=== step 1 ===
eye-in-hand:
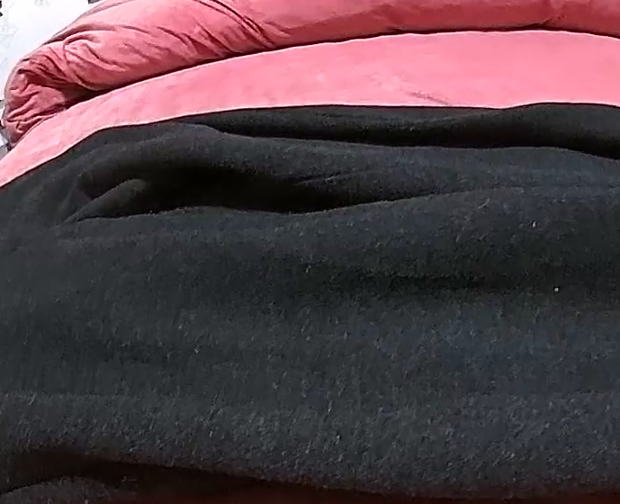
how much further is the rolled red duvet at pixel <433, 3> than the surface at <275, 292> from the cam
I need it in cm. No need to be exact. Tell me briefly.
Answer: Approximately 61 centimeters.
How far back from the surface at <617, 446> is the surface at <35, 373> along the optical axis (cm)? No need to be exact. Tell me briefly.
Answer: By about 9 centimeters.
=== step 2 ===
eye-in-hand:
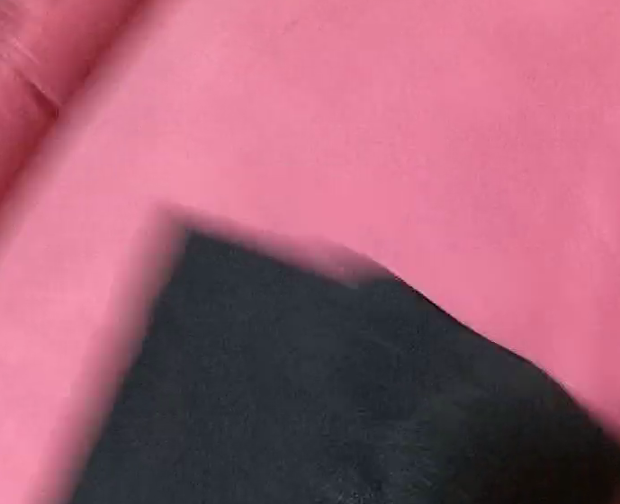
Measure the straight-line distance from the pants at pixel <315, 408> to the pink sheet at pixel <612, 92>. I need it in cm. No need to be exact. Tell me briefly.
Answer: Roughly 14 centimeters in a straight line.
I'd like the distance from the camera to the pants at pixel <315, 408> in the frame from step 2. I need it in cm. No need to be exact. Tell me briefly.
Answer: I'd say 16 centimeters.
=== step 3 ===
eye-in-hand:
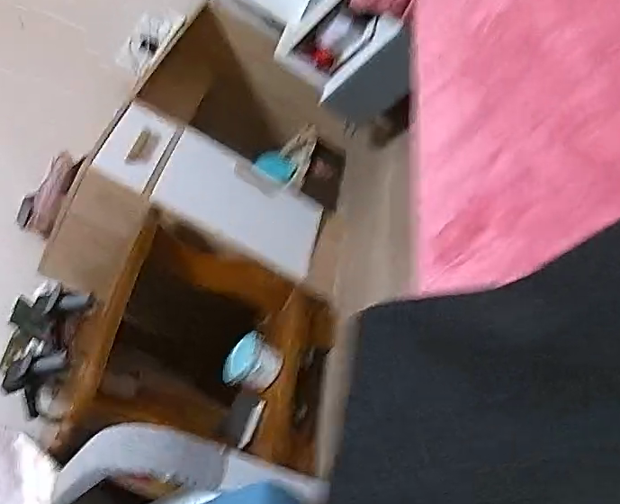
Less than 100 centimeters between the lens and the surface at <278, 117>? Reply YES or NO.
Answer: NO
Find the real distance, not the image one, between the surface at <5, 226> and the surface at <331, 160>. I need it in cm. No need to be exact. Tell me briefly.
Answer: ~105 centimeters
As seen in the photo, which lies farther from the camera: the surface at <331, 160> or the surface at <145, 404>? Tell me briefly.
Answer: Probably the surface at <331, 160>.
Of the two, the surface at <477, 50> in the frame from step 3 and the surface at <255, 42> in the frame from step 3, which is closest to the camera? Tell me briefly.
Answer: The nearer one is the surface at <477, 50> in the frame from step 3.
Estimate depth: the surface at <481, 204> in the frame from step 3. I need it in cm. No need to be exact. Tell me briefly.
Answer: About 30 centimeters.
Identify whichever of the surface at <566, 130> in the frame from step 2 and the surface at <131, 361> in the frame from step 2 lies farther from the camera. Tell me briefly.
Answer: I'd go with the surface at <131, 361> in the frame from step 2.
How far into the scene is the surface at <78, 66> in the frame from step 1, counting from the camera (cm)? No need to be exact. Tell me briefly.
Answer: 86 centimeters from the camera.
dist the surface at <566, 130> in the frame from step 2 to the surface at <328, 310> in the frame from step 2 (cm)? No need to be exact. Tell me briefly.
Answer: About 10 centimeters apart.
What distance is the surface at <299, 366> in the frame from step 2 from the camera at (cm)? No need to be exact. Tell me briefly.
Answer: Close to 17 centimeters.
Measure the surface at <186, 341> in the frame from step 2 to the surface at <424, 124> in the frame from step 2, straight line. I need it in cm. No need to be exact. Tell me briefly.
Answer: Close to 13 centimeters.
